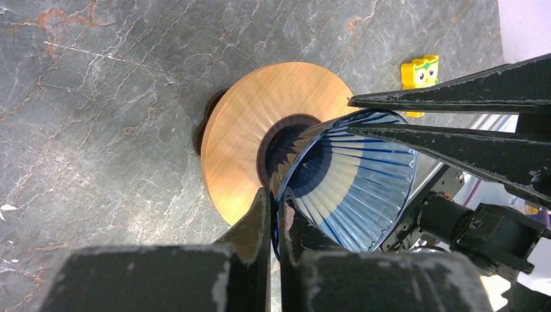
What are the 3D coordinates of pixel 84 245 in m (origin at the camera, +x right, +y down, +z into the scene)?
(-0.157, 0.071, 0.225)

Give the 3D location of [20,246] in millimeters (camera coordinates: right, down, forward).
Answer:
(-189, 65, 204)

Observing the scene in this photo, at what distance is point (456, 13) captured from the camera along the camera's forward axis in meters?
0.371

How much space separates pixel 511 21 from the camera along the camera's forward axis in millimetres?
437

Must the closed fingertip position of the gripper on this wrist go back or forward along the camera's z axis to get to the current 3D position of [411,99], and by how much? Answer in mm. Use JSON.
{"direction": "back", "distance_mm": 37}

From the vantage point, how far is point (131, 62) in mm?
206

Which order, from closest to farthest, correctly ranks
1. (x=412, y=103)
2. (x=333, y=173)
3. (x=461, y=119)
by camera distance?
(x=412, y=103) → (x=333, y=173) → (x=461, y=119)

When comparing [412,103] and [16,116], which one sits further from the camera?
[16,116]

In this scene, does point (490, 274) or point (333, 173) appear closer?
point (333, 173)

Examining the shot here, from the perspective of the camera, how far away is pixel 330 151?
0.189 m

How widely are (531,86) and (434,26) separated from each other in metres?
0.329

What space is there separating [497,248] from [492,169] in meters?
0.321

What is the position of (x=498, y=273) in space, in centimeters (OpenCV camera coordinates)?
(26.2, 13.9, 33.4)

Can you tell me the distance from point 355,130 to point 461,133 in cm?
4.4

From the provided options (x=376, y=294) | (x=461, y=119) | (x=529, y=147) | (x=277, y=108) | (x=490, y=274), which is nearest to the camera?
(x=376, y=294)

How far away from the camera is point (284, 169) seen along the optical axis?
0.127 meters

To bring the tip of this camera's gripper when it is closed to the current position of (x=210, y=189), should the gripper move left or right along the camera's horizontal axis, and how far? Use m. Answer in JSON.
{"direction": "left", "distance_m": 0.038}

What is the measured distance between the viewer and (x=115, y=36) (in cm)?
19.7

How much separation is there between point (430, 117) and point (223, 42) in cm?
31.5

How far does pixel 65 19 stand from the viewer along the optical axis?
182mm

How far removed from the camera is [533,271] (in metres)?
0.307

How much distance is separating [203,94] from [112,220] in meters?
0.128

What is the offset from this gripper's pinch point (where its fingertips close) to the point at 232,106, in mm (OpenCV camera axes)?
(-24, -47, 7)

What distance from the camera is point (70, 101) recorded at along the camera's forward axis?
19.5cm

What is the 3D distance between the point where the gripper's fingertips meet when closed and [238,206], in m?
0.035

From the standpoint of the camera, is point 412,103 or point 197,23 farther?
point 197,23

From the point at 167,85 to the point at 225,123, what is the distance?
9.6 cm
